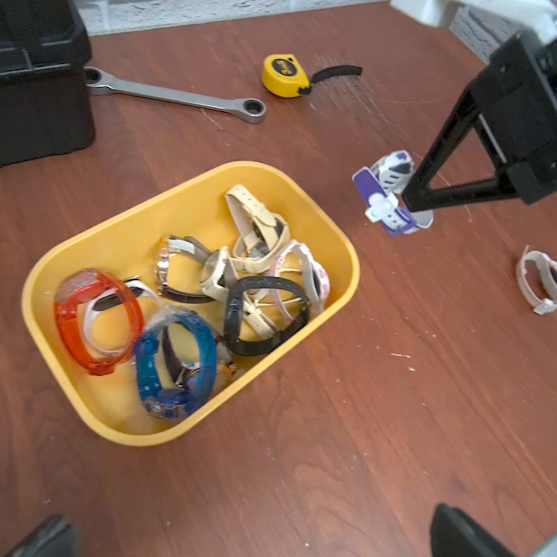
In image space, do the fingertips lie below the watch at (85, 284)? yes
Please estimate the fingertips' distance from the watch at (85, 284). 9.5 in
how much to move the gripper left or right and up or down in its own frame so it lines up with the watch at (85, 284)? left by 5.2 in / down by 1.1 in
